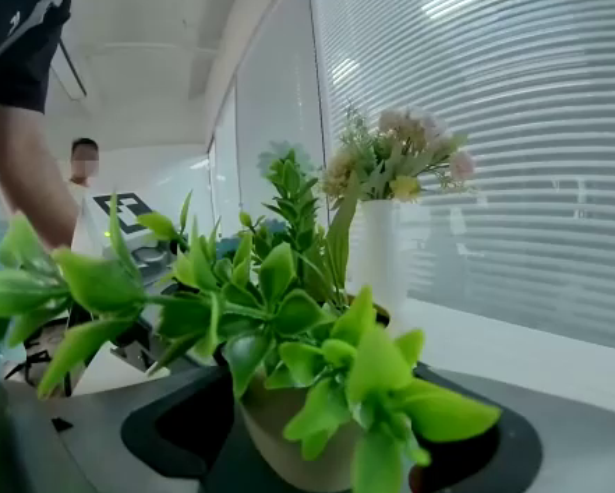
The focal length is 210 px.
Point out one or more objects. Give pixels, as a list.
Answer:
- pot (293,447)

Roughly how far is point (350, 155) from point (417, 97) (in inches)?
11.13

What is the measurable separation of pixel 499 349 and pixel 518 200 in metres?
0.255

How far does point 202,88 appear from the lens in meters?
3.085

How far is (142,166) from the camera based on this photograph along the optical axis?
2797 millimetres

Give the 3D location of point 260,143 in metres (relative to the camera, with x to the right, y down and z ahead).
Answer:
(-0.287, -0.613, 1.189)

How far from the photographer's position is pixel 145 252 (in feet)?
0.523

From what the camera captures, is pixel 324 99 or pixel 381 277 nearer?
pixel 381 277

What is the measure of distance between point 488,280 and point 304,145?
0.741m

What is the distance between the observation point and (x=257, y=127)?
1203mm

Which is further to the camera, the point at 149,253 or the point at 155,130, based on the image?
the point at 155,130

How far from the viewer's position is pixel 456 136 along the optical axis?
0.823 ft

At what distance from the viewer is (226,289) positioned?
0.294ft

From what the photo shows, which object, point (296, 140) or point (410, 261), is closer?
point (410, 261)

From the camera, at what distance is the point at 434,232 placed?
412mm

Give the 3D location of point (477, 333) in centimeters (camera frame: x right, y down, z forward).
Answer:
(25.4, 12.9, 24.3)

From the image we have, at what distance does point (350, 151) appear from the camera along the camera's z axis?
304mm

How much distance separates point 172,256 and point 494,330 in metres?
0.431
